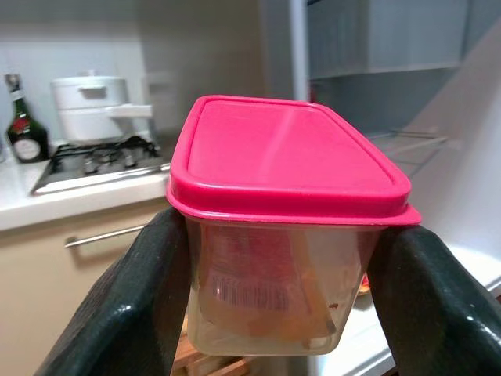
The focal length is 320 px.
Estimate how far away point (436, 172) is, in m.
0.516
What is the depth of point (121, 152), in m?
0.854
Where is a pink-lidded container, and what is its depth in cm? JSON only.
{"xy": [286, 196], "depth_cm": 7.2}
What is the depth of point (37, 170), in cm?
83.9
